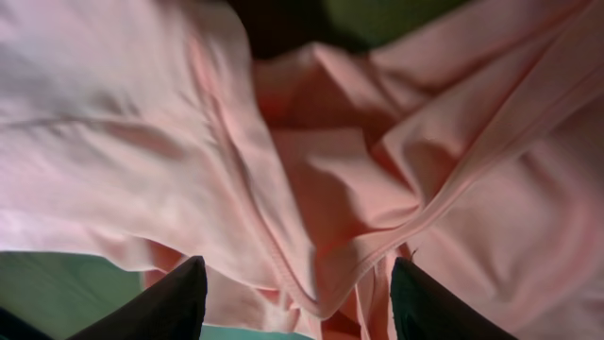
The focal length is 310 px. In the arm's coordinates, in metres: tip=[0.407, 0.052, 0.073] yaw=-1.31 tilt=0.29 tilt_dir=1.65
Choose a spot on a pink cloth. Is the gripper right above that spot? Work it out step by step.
Pink cloth: pixel (313, 159)
Where the gripper would land: (323, 222)
Gap right in the image ≈ -0.007 m
Gap up in the image ≈ 0.025 m
Image right, in the arm's axes = (cos(yaw), sin(yaw)) = (cos(-1.31), sin(-1.31)) = (0.258, -0.966)
Image up, in the arm's axes = (-sin(yaw), cos(yaw)) = (0.966, 0.258)
Move = gap right * image right + gap up * image up = -0.007 * (0.258, -0.966) + 0.025 * (0.966, 0.258) = (0.022, 0.013) m
New position = tip + move = (0.407, 0.052) + (0.022, 0.013) = (0.429, 0.065) m
Length of the move = sqrt(0.022^2 + 0.013^2) = 0.026 m
Lined up (within 0.02 m)? 0.026 >= 0.02, so no
